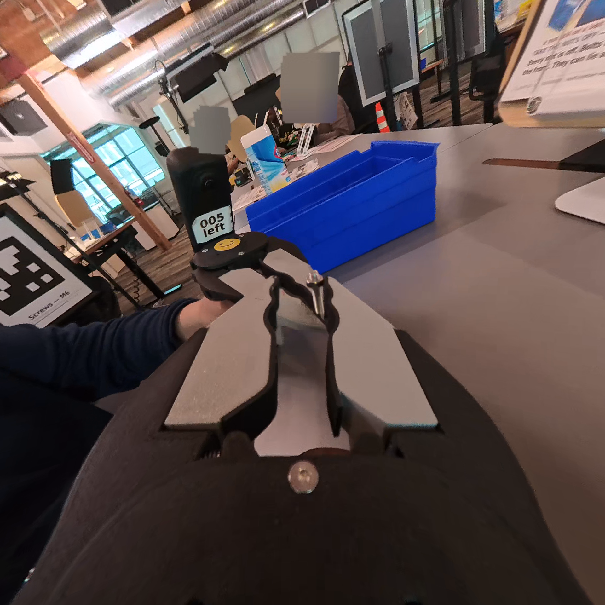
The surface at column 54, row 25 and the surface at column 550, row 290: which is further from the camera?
the surface at column 54, row 25

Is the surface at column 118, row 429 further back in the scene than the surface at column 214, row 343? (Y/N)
N

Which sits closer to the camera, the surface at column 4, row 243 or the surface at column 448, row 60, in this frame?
the surface at column 4, row 243

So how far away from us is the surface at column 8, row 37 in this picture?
approximately 307.2 centimeters

